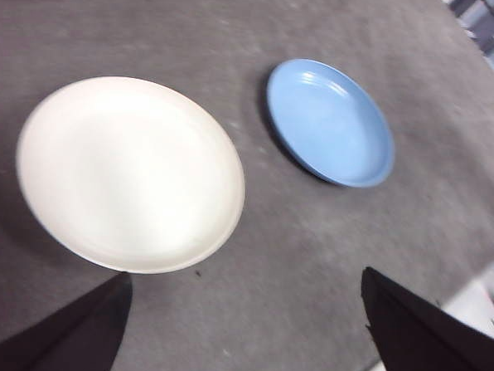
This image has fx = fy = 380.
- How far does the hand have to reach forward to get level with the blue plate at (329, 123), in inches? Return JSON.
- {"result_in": 17.0}
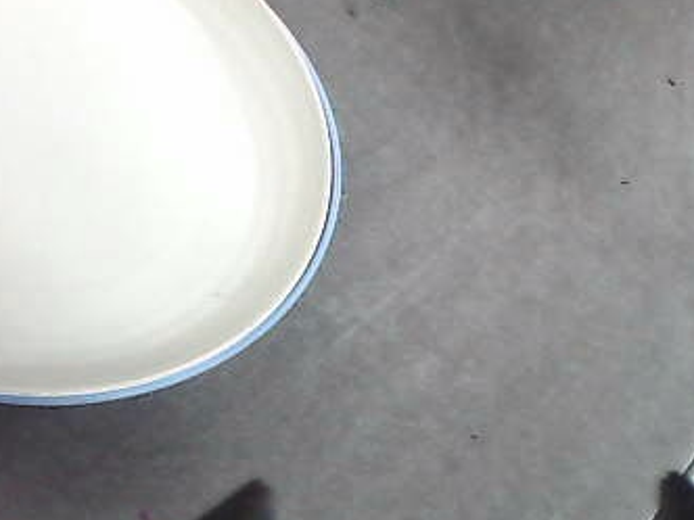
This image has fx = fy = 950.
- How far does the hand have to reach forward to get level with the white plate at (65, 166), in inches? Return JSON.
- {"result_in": 7.7}
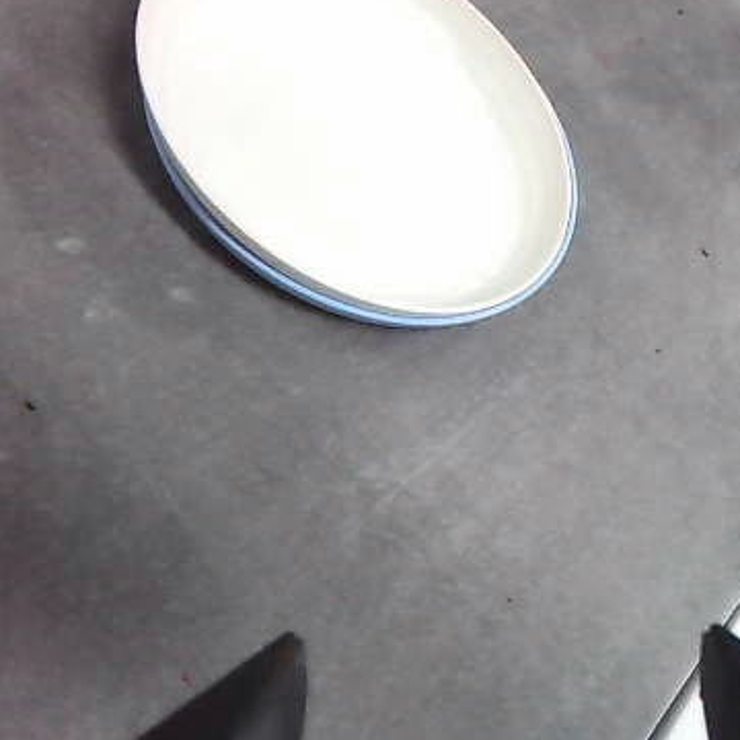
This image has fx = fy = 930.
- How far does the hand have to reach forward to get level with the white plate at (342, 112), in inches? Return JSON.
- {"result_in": 14.3}
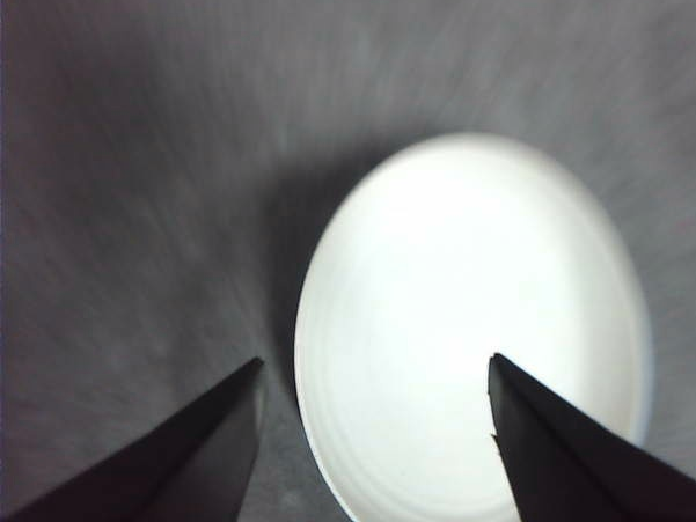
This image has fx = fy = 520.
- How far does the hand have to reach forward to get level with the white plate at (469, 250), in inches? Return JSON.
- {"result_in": 6.2}
